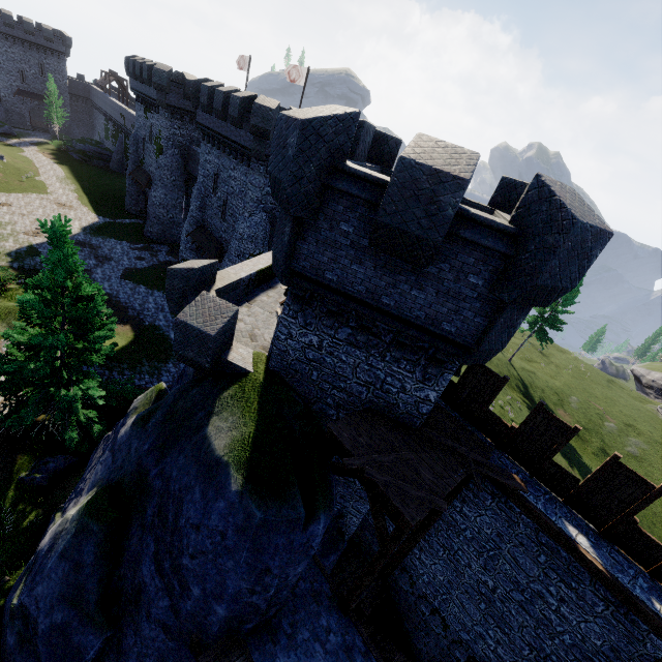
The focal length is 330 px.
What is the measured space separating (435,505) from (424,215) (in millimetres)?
6335

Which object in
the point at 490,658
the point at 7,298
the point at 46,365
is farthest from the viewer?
the point at 7,298

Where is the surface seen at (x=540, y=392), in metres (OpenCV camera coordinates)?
(27.31, 8.02, 43.16)

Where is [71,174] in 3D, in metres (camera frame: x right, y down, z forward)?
(-38.72, -23.42, 49.47)

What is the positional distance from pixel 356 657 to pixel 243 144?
26641 millimetres

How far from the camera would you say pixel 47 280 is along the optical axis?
11.7 m

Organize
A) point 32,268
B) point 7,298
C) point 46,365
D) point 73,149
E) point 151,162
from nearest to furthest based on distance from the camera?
point 46,365 < point 7,298 < point 32,268 < point 151,162 < point 73,149

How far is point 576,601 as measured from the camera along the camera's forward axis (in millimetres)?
8234

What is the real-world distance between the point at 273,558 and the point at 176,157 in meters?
41.0

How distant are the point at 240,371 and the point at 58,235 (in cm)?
822

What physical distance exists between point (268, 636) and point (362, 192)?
11.3 meters

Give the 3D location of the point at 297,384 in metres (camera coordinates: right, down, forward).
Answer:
(-1.05, 1.66, 10.31)

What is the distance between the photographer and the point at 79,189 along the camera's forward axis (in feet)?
148

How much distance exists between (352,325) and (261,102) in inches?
746

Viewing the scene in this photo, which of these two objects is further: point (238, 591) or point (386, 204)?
point (238, 591)

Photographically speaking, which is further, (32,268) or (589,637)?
(32,268)

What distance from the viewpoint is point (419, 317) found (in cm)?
767

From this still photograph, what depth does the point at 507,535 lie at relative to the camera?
30.5 ft

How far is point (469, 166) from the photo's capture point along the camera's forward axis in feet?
20.3

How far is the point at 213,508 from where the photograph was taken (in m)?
8.34

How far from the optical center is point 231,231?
88.2 ft

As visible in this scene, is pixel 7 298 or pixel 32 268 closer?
pixel 7 298

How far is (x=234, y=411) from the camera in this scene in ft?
31.2
